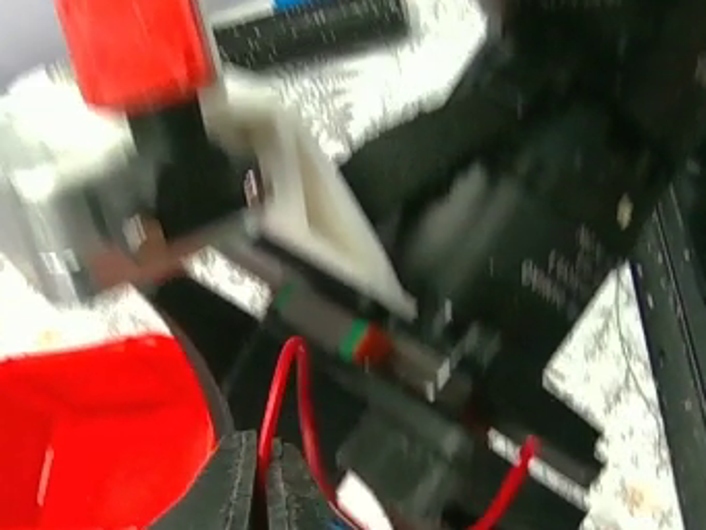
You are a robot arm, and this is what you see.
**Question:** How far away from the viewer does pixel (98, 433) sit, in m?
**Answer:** approximately 0.527 m

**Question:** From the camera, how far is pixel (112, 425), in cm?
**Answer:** approximately 52.7 cm

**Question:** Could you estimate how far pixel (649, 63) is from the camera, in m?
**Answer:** approximately 0.181 m

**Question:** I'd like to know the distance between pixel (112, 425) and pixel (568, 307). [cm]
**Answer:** approximately 41.0 cm

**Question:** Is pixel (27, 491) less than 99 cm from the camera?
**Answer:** yes

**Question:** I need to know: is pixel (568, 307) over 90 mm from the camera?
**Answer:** yes

